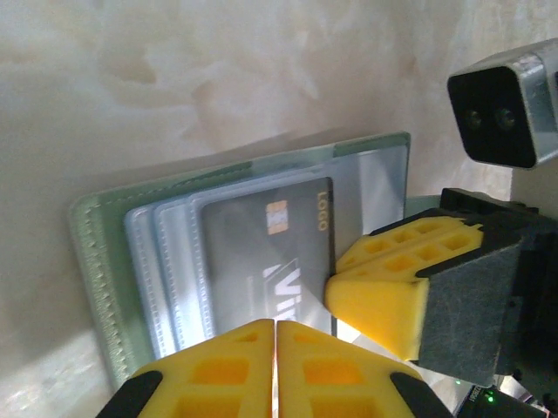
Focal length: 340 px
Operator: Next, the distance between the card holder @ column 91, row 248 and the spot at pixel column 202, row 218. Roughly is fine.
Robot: approximately 30 mm
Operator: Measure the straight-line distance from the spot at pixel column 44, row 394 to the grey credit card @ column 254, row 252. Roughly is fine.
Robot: approximately 69 mm
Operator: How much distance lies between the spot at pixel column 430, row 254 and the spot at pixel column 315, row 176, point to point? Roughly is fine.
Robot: approximately 54 mm
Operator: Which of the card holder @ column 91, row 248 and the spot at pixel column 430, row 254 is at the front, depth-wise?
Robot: the card holder @ column 91, row 248
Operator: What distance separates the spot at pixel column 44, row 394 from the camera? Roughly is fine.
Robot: approximately 90 mm
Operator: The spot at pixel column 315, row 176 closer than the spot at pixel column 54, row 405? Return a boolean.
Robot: false
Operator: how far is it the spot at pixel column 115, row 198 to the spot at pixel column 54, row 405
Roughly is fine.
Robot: approximately 58 mm
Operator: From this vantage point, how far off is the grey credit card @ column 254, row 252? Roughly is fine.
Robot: approximately 114 mm
